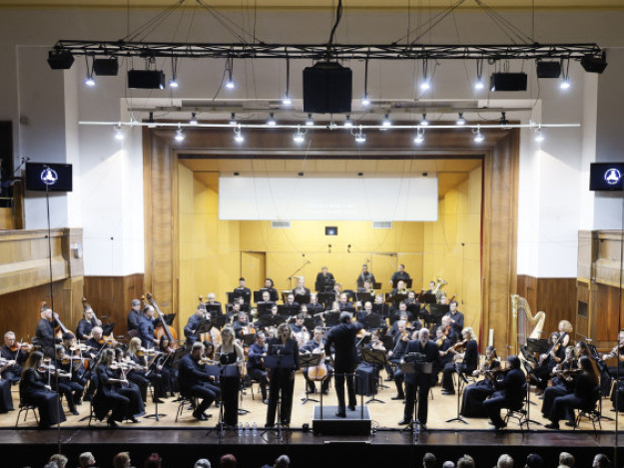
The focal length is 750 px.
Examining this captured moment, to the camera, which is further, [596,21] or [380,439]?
[596,21]

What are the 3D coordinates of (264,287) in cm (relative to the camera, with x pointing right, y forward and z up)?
(-111, 1755, -126)

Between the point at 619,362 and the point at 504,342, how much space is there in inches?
182

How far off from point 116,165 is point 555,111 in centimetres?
872

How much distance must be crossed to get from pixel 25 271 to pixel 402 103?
25.5 ft

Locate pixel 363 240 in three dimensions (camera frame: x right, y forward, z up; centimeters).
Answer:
(127, 1831, -18)

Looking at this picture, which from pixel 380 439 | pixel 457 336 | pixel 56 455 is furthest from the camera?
pixel 457 336

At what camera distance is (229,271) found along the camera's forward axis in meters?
18.1

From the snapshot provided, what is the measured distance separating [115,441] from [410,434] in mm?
3636

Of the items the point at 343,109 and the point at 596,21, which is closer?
the point at 343,109

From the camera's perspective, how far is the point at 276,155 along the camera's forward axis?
16.5m

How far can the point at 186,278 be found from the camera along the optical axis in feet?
55.0

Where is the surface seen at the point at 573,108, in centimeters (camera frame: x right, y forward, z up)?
(512, 1477, 245)

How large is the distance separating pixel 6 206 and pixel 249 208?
195 inches

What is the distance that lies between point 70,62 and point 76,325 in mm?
5311

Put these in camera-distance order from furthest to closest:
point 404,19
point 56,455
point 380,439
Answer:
point 404,19
point 380,439
point 56,455

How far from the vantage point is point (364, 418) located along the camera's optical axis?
9491 millimetres

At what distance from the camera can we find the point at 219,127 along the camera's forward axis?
51.8 feet

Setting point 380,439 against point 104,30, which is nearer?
point 380,439

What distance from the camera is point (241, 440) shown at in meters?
9.11

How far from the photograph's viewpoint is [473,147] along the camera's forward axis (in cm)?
1611

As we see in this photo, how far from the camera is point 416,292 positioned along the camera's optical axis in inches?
689

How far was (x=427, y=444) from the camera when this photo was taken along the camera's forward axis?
8.85 m
